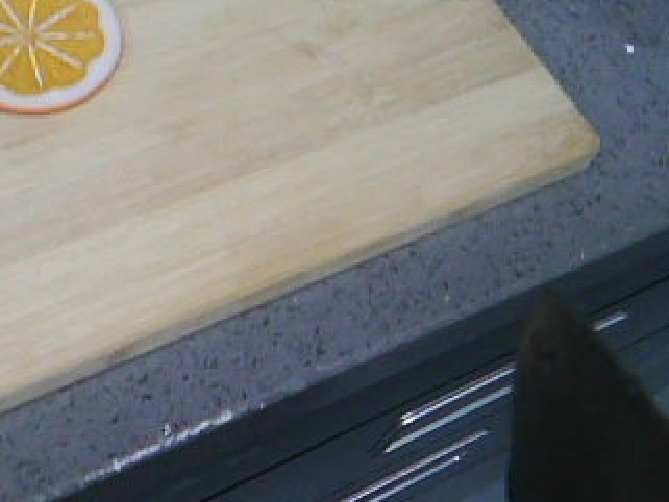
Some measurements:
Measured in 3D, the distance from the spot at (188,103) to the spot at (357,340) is 9 centimeters.
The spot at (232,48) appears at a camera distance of 33 centimeters.
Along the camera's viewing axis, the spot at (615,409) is 10 centimeters out.
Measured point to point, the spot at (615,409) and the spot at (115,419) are 21 centimeters apart.
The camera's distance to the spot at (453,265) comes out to 33 centimeters.
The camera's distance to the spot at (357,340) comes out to 31 centimeters.
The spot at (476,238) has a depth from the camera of 34 centimeters.
